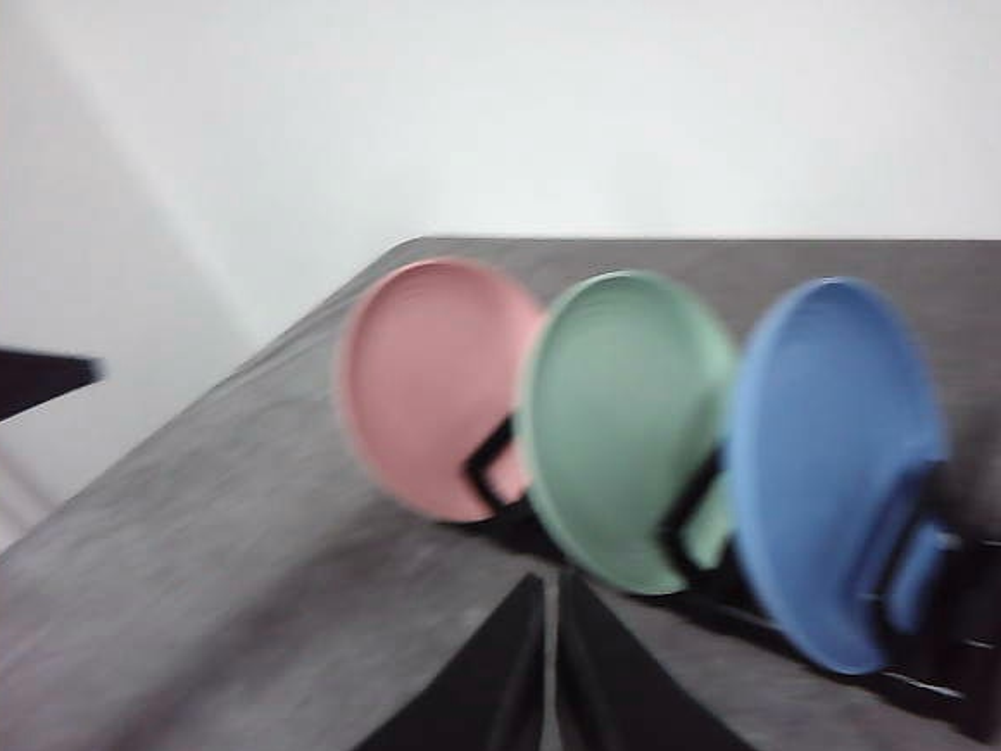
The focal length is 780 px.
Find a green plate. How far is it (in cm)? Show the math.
Pixel: (627, 375)
Edge pixels: (581, 564), (656, 275)
Size in pixels = sqrt((656 - 581)^2 + (564 - 275)^2) = 299 px
Actual size: about 18.9 cm
Depth = focal length * actual size / size in pixels = 780 * 18.9 / 299 = 49.3 cm
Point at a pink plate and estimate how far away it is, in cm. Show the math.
Pixel: (439, 335)
Edge pixels: (396, 496), (459, 259)
Size in pixels = sqrt((459 - 396)^2 + (496 - 259)^2) = 245 px
Actual size: about 18.9 cm
Depth = focal length * actual size / size in pixels = 780 * 18.9 / 245 = 60.2 cm
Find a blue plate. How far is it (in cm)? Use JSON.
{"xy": [834, 423], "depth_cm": 43.0}
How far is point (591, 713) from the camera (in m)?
0.087
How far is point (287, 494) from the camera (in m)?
0.736
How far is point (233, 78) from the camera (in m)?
1.175
